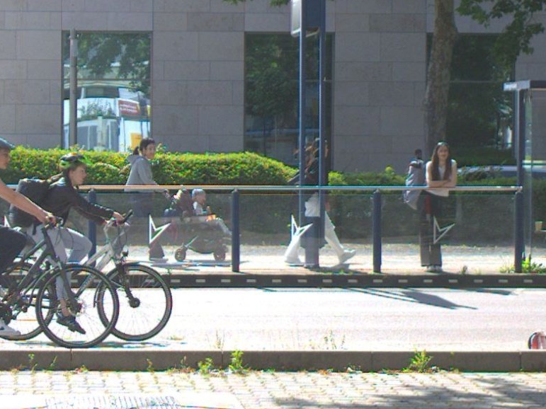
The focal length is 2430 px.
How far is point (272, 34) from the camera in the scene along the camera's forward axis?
66.8 metres

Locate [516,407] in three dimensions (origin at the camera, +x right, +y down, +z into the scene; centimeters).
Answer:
(146, 121, 1464)

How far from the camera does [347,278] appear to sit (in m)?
30.0

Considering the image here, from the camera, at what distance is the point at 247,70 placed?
6660 cm

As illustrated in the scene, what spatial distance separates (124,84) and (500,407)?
52.4 meters

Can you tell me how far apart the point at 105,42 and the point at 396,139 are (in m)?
8.44

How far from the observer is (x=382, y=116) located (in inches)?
2636

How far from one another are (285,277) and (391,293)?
4.84ft

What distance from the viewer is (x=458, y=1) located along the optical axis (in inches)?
2168

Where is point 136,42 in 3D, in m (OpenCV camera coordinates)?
(-3.76, -4.44, 66.66)

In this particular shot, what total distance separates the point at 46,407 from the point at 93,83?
4760 centimetres

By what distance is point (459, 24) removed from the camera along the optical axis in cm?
5502

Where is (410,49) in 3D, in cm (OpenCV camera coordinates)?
(377, -423, 6694)

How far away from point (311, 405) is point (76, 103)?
52.2 meters

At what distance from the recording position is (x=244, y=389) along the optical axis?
50.2 feet

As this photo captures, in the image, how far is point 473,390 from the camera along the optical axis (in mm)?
15331

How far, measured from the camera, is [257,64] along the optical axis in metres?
66.6
